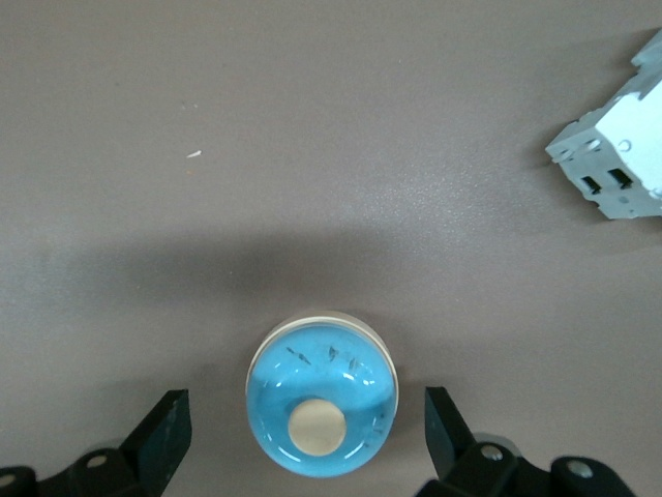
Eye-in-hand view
[request] Give me the depth of point (311,254).
[reply] 17.4 centimetres
[request] Find a bell and give the pixel.
[reply] (322,395)
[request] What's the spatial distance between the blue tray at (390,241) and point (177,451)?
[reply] This photo doesn't show any blue tray.
[request] Estimate the distance between the camera and point (531,162).
[reply] 17.1 centimetres
